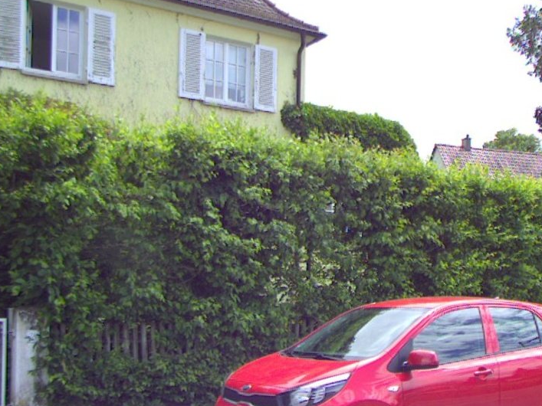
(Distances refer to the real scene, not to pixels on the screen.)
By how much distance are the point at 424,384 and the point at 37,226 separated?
4.77m

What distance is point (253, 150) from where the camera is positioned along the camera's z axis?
975 centimetres

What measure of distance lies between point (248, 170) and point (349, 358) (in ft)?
14.7

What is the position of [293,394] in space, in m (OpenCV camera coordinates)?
(0.17, 1.38, 5.57)

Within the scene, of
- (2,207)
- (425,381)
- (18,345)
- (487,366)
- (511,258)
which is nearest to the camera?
(425,381)

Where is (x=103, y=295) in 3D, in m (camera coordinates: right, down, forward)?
(-2.07, 1.10, 9.28)

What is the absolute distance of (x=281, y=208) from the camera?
9.79 meters

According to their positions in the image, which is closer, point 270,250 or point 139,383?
point 139,383

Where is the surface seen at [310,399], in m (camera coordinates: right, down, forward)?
(0.29, 1.36, 5.34)

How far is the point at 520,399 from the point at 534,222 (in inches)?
260

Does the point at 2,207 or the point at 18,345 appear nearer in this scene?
the point at 18,345

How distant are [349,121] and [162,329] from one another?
11432 millimetres

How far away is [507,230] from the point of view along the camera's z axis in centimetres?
1152

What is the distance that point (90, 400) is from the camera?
8.47m

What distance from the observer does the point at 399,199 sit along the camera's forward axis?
35.0ft

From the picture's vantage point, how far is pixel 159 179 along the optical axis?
883cm

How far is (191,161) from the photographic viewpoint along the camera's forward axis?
9135 mm

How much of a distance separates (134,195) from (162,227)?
124 cm

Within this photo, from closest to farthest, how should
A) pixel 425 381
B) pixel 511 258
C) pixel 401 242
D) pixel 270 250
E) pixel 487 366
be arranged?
pixel 425 381 < pixel 487 366 < pixel 270 250 < pixel 401 242 < pixel 511 258

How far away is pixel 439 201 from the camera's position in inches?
433

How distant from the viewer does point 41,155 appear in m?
8.53

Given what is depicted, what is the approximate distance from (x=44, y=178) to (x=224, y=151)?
2.33 metres

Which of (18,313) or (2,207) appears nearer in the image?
(18,313)
